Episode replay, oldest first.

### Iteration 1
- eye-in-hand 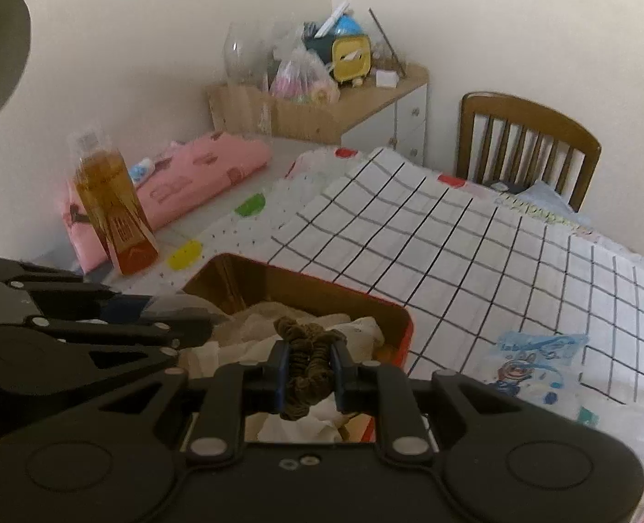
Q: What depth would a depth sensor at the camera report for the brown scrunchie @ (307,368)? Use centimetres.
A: 12.5 cm or so.
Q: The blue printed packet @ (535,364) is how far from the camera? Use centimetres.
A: Looks like 22.4 cm.
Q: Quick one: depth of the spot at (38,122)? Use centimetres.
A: I'd estimate 40.8 cm.
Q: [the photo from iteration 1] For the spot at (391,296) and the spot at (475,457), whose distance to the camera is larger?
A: the spot at (391,296)
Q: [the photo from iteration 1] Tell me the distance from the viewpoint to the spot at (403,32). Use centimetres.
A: Somewhere near 89.4 cm.

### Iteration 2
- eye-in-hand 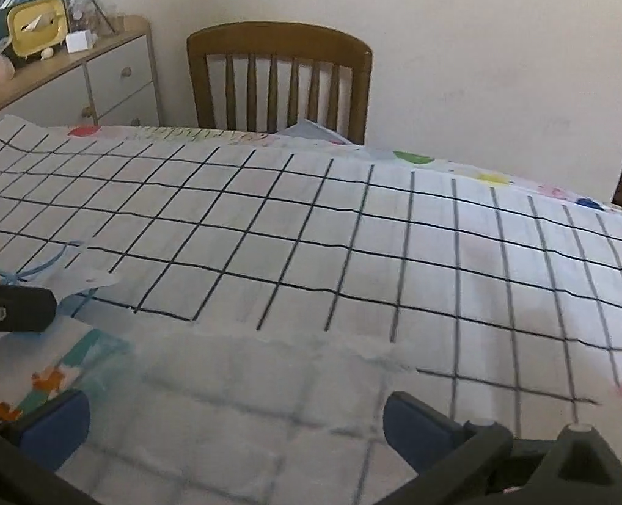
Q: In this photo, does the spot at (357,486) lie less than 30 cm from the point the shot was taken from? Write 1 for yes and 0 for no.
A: 1
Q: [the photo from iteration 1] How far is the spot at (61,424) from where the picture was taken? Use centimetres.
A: Looks like 5.0 cm.
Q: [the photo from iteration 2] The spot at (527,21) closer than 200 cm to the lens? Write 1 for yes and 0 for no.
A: 1
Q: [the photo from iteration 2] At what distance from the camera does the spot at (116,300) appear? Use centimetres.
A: 26.5 cm from the camera.
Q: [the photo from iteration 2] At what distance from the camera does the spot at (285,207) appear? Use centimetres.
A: The camera is 35.3 cm from the spot at (285,207).
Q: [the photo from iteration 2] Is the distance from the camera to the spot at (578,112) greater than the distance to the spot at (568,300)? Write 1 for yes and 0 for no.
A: 1
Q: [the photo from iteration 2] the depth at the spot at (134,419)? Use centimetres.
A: Maybe 19.8 cm.
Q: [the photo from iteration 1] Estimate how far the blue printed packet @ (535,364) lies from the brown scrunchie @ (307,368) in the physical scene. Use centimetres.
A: My estimate is 20.5 cm.
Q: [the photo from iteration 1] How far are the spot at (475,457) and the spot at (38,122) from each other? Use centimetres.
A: I get 69.6 cm.
